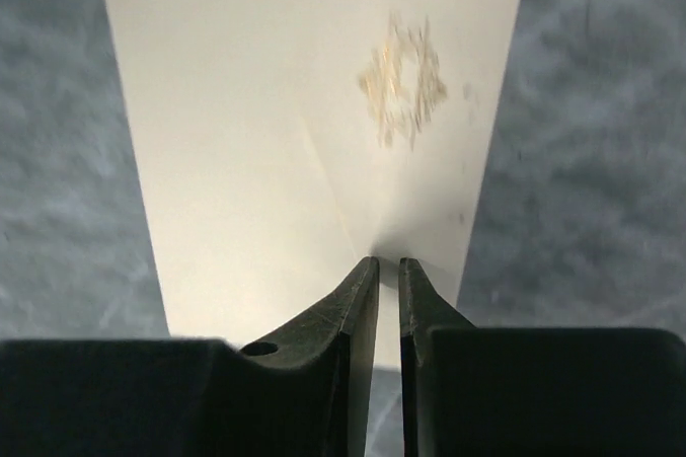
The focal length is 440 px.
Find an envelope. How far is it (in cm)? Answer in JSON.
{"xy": [311, 79], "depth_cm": 12.4}
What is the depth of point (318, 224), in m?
0.147
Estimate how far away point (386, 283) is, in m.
0.156
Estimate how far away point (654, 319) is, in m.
0.156
